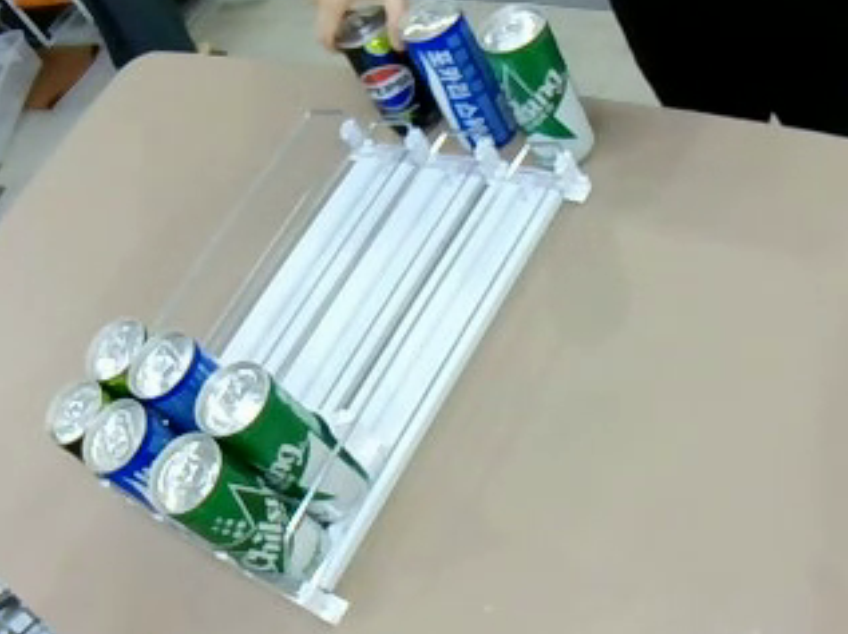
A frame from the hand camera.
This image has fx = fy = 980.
Which direction, right or left, would a robot push the black can near column 386, row 70 to get it to the green can near column 517, row 36?
Answer: right
Does the green can near column 517, row 36 come in wider than 10 cm? (yes/no)
Answer: no
Does the white rack near column 367, row 308 need to move down or up in the image so that it reaches the green can near column 517, row 36?
Answer: up
To end up at the green can near column 517, row 36, should the white rack near column 367, row 308 be nudged left or right?
Answer: right
Which vertical direction in the frame gets the white rack near column 367, row 308 over to the black can near column 386, row 70?
Answer: up
